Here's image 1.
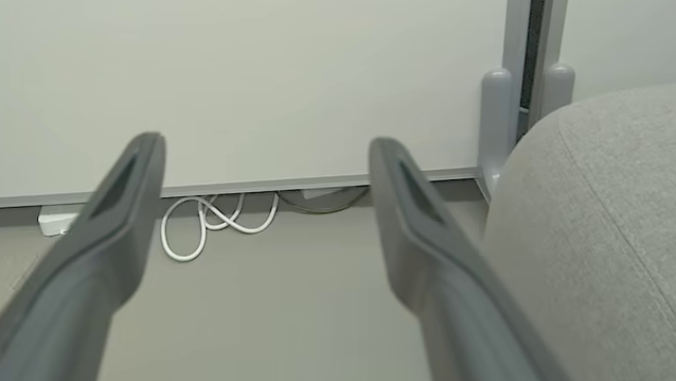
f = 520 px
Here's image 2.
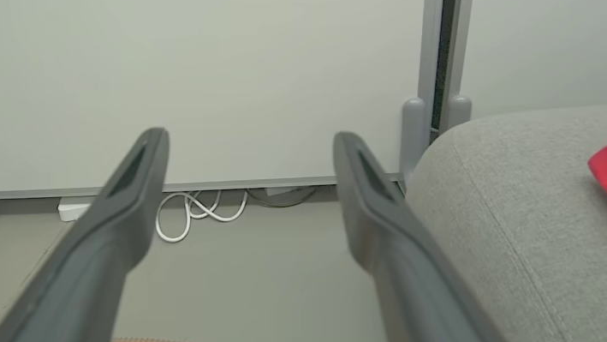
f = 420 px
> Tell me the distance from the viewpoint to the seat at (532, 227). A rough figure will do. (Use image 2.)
34cm
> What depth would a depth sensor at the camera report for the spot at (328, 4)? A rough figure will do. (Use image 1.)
66cm
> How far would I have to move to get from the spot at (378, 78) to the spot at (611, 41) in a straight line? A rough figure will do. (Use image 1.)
31cm
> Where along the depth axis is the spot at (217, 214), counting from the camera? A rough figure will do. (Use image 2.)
91cm
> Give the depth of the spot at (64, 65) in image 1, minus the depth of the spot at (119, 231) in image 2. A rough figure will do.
62cm
